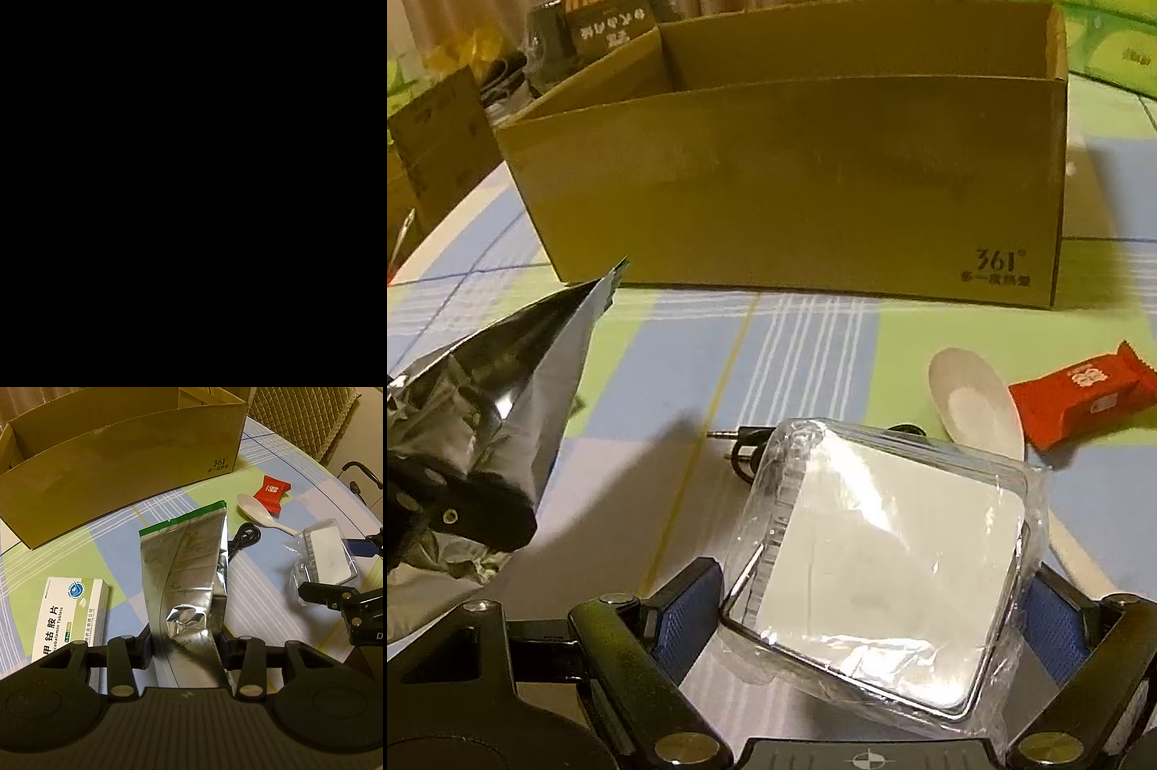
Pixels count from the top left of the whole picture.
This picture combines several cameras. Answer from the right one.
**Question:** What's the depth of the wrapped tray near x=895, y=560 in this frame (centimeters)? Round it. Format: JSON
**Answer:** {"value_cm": 12}

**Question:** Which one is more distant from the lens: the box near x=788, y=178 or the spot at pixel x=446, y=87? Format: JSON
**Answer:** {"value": "spot at pixel x=446, y=87"}

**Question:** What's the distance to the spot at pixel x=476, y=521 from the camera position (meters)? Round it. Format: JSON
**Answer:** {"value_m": 0.17}

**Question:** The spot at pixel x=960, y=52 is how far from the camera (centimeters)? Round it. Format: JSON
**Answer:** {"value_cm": 39}

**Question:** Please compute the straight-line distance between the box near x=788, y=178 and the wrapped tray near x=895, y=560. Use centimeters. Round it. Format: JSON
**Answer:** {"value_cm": 23}

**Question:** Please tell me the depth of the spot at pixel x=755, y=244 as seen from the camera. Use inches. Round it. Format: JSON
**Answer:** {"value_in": 13}

